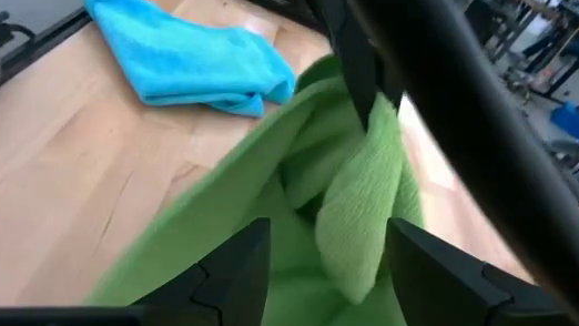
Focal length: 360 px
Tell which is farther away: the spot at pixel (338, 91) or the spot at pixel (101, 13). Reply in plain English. That would be the spot at pixel (101, 13).
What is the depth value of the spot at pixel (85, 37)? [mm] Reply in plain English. 378 millimetres, roughly.
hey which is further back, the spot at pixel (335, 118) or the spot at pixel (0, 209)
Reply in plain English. The spot at pixel (0, 209) is more distant.
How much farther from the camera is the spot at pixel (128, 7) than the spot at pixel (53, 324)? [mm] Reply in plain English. Around 367 millimetres deeper.
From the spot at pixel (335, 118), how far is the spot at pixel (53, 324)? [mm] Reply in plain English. Close to 146 millimetres.
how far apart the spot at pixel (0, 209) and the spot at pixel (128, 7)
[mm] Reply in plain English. Around 267 millimetres.
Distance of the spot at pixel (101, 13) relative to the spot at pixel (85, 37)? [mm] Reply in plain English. Around 29 millimetres, point to point.
